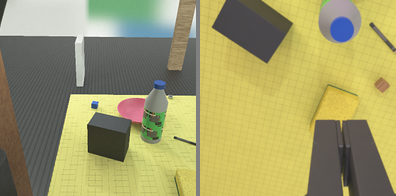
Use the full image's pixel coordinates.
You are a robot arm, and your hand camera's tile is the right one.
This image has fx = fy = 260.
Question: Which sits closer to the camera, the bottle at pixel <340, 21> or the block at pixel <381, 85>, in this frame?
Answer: the bottle

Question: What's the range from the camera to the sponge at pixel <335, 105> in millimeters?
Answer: around 547 mm

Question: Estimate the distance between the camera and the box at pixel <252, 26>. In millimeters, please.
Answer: around 424 mm

